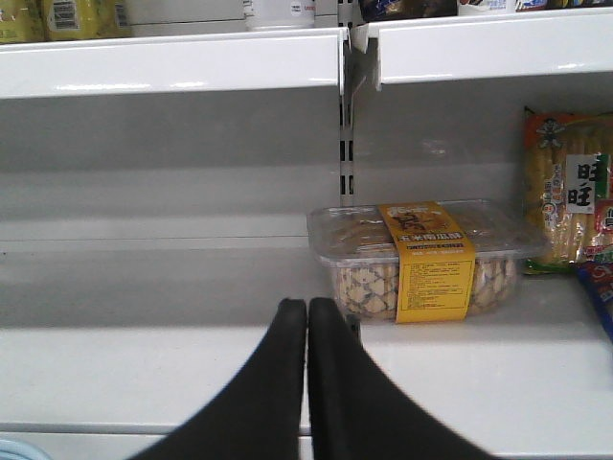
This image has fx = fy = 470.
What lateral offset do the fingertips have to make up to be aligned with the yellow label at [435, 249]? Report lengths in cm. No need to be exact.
Around 13 centimeters right.
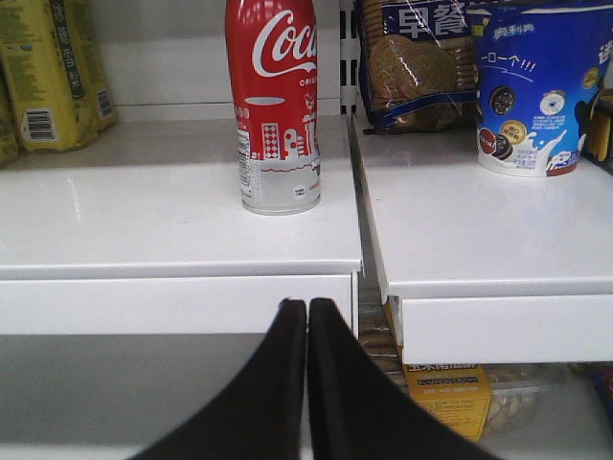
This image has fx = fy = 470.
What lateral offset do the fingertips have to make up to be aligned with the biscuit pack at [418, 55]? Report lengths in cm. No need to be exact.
Around 10 centimeters right.
